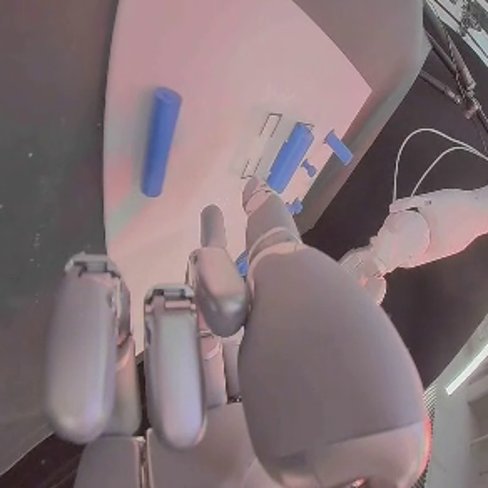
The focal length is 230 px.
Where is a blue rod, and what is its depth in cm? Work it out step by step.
Position in the image: (162, 142)
Edge pixels: (152, 197), (168, 89)
Apparent size = sqrt((168 - 152)^2 + (197 - 89)^2) = 109 px
Actual size ≈ 5.0 cm
Distance = focal length * actual size / apparent size = 230 * 5.0 / 109 = 10.6 cm
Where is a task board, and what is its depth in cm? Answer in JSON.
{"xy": [221, 52], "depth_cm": 10.3}
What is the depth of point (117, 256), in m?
0.153
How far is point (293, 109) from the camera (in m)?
0.194
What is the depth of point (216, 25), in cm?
8.9
